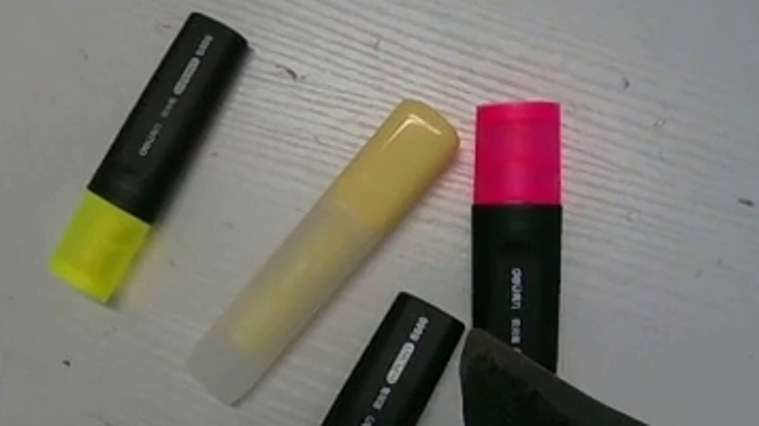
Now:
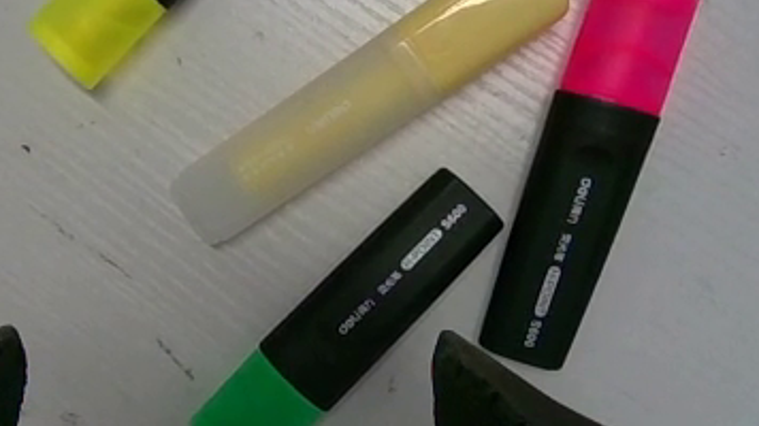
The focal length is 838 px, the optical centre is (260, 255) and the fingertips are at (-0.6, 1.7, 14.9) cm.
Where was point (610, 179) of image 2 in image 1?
[535, 264]
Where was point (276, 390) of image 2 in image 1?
out of view
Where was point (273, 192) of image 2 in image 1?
[270, 347]
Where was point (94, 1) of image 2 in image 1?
[94, 233]
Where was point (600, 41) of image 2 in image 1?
[493, 158]
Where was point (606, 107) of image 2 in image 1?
[515, 208]
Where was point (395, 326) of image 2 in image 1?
out of view
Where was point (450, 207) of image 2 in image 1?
[414, 322]
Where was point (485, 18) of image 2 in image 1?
[396, 165]
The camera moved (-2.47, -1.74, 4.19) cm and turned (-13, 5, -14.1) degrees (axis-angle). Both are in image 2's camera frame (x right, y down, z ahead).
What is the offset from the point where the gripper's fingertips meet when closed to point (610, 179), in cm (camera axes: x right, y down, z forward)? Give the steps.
Match in image 1: (535, 264)
Lens distortion: small
Without the rotation = (535, 264) rotated by (13, -5, 14.1) degrees = (473, 133)
Parallax in x = 473 - 610 = -137 px
Pixels from centre = 473 - 260 = 213 px
Depth = (focal length * move right - pixels from centre * move ahead) / parallax = (838 * (-2.47) - 213 * 4.19) / (-137) = (-2069.86 - 892.47) / (-137) = -2962.33 / (-137) = 21.6 cm
Right of the camera = (x - centre x) * depth / focal length = (610 - 260) * 21.6 / 838 = 9.0 cm
Down from the camera = (y - centre y) * depth / focal length = (179 - 255) * 21.6 / 838 = -2.0 cm
Offset = (right, down, depth) - fingertips = (9.0, -2.0, 21.6) - (-0.6, 1.7, 14.9) = (9.6, -3.7, 6.7) cm
Is that point where the fingertips would close? no
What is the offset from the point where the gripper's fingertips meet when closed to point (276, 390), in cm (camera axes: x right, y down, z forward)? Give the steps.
Match in image 1: out of view, so can't triangulate
Depth by eye ≈ 23.3 cm
Right of the camera = (x - centre x) * depth / focal length = (276 - 260) * 23.3 / 838 = 0.4 cm
Down from the camera = (y - centre y) * depth / focal length = (390 - 255) * 23.3 / 838 = 3.8 cm
Offset = (right, down, depth) - fingertips = (0.4, 3.8, 23.3) - (-0.6, 1.7, 14.9) = (1.0, 2.1, 8.4) cm
Is that point where the fingertips would close? no
